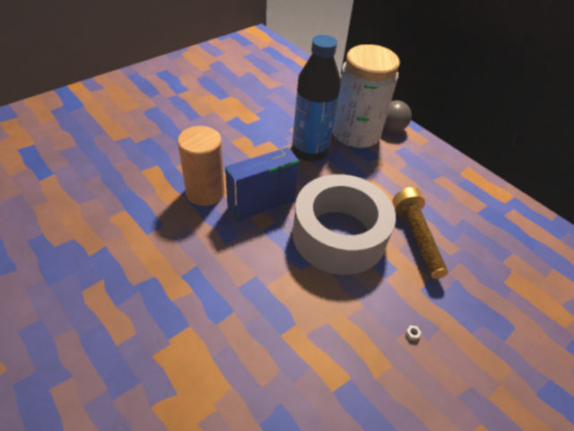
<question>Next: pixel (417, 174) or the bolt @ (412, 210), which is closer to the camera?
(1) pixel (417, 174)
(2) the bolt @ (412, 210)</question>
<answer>2</answer>
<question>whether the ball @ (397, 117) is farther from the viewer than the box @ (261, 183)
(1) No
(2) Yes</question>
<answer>2</answer>
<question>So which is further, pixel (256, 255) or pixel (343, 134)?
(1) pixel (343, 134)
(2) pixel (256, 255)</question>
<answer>1</answer>
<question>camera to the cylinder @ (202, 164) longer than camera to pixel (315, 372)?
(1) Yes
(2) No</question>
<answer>1</answer>
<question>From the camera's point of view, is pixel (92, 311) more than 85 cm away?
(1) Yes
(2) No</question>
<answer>2</answer>
